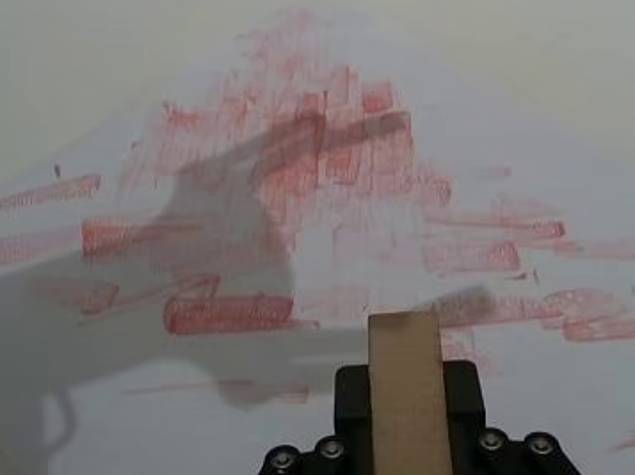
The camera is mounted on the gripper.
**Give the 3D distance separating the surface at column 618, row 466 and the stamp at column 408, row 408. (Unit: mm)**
78 mm

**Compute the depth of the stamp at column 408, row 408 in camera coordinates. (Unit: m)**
0.152 m

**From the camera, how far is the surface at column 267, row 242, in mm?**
246 mm

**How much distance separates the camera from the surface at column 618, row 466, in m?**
0.189 m

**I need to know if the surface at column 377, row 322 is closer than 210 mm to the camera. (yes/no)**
yes

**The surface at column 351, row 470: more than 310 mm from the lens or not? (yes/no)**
no

